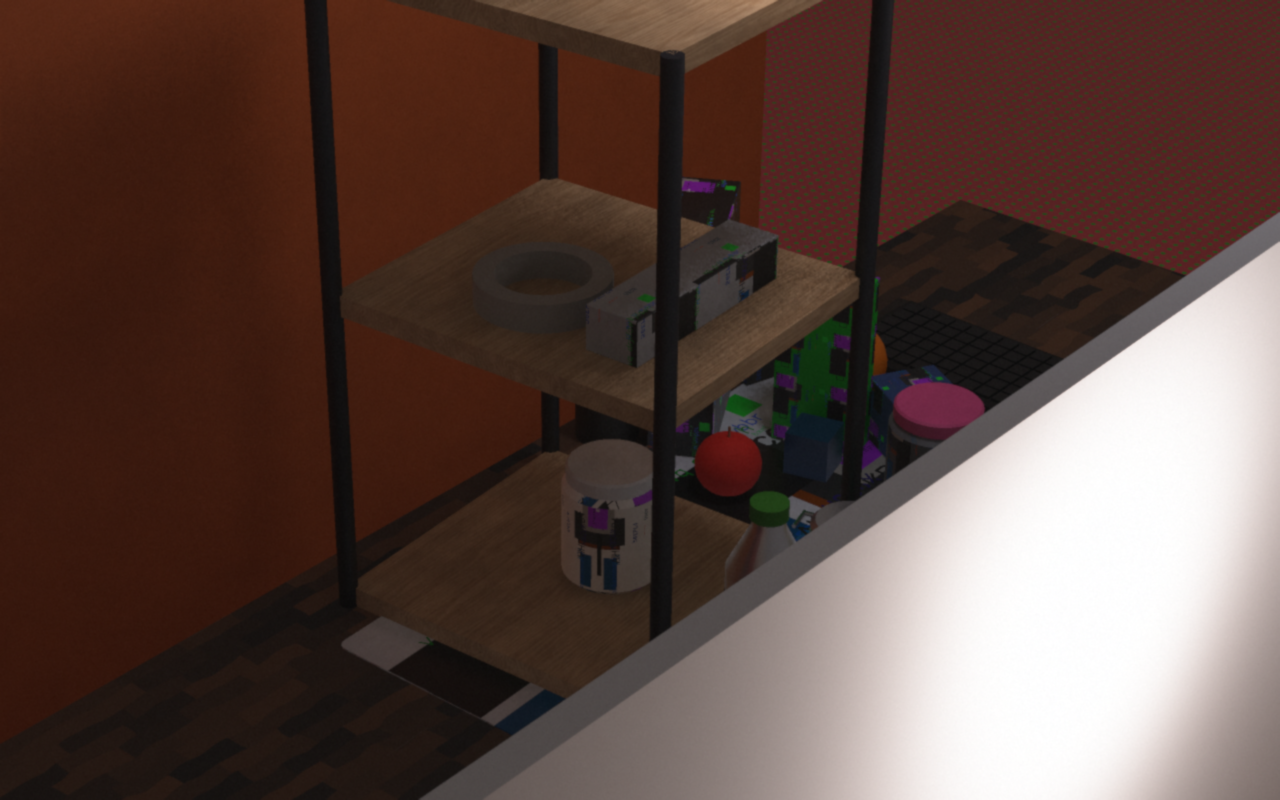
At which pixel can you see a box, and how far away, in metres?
(704,293), 1.797 metres

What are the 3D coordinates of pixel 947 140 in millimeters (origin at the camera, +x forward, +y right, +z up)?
(4468, 574, 484)

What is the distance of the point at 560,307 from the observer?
70.42 inches

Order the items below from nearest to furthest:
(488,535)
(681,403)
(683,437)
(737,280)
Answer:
(681,403)
(737,280)
(488,535)
(683,437)

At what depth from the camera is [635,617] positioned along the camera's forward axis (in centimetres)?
194.9

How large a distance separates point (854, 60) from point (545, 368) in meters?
3.172

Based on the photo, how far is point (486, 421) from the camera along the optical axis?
264.3 centimetres

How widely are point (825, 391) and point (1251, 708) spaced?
0.577 metres

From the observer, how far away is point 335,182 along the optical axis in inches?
70.87

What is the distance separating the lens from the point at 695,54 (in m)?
1.583

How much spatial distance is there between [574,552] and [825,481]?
30.4 cm

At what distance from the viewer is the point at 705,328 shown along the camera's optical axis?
1.808m

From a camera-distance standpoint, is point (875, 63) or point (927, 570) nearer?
point (927, 570)

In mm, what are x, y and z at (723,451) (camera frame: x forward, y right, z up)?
(2113, 74, -45)

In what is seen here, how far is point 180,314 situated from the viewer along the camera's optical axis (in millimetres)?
2227

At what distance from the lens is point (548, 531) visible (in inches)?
81.06

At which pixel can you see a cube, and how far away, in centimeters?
(813, 447), 215.5 centimeters

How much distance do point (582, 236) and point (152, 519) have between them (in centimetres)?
59.6

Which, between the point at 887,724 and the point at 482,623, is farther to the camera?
the point at 482,623
